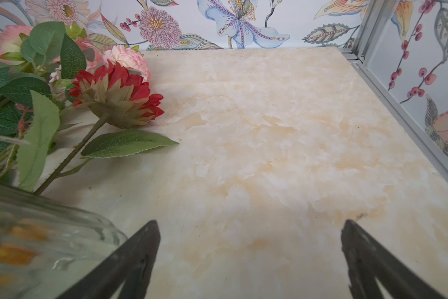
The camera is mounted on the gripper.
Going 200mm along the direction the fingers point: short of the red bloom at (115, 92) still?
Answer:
No
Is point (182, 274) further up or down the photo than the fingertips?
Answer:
Down
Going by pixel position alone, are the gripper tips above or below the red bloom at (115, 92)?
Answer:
Below
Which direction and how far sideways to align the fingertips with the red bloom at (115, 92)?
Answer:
Left by 0.146m
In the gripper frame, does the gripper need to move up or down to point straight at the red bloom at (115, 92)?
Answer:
Up
